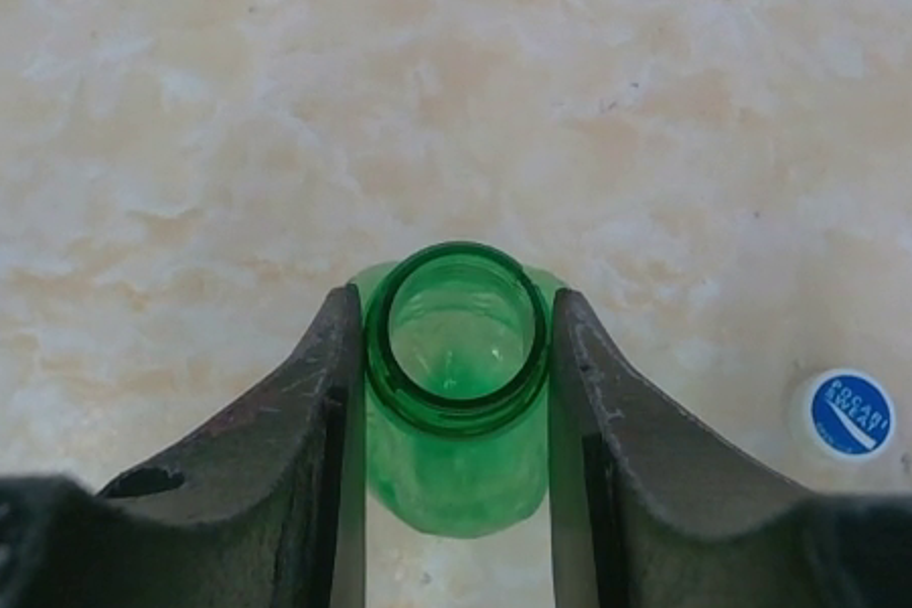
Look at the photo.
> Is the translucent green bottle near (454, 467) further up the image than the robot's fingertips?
no
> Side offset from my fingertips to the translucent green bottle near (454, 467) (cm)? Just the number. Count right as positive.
-0.3
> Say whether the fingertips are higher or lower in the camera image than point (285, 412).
higher
